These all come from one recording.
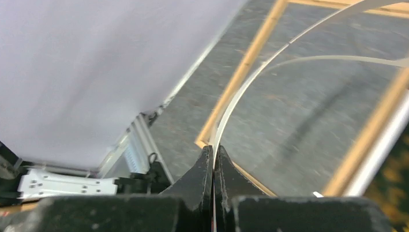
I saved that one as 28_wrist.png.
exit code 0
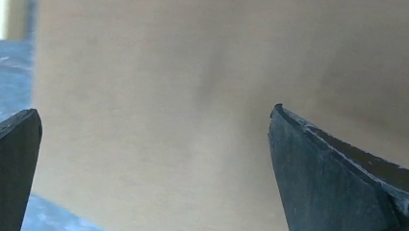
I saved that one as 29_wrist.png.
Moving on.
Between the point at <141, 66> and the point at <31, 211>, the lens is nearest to the point at <141, 66>.
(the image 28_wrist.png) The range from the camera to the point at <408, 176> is 357 millimeters.
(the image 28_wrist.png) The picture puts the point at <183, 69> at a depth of 831 millimeters.
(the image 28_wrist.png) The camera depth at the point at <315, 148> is 459 millimeters.
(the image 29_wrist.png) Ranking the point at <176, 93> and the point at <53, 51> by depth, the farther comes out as the point at <53, 51>.
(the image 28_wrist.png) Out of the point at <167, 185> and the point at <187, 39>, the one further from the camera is the point at <187, 39>.
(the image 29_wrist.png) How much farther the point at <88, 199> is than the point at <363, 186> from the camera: 152 millimeters.
